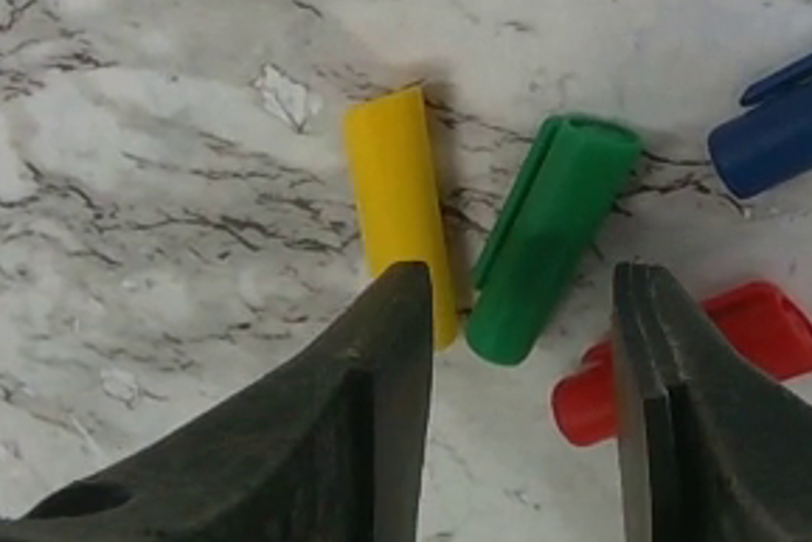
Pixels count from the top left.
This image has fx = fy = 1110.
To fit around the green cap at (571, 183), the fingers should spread 1.3cm.
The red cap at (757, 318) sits 15.9cm from the camera.
